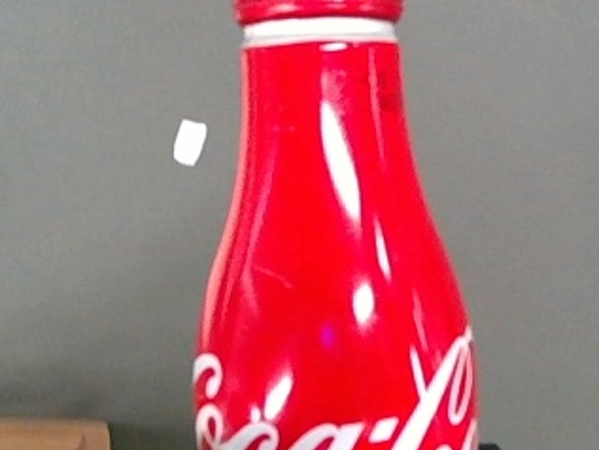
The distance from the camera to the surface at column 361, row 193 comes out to 11.5 cm.
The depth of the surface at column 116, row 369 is 57.3 cm.
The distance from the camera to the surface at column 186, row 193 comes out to 53.7 cm.
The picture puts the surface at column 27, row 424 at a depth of 57.1 cm.
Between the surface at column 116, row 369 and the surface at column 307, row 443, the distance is 48.6 cm.
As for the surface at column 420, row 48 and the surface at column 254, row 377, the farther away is the surface at column 420, row 48.
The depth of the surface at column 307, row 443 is 11.4 cm.
